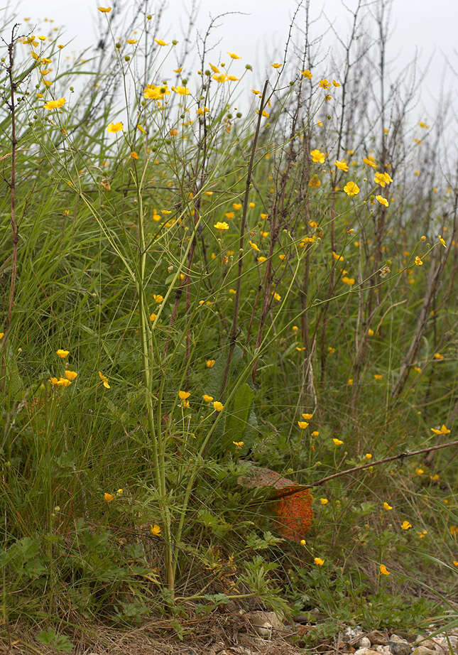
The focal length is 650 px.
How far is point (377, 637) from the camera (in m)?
2.057
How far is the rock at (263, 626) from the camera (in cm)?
202.5
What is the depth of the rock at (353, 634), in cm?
206.8
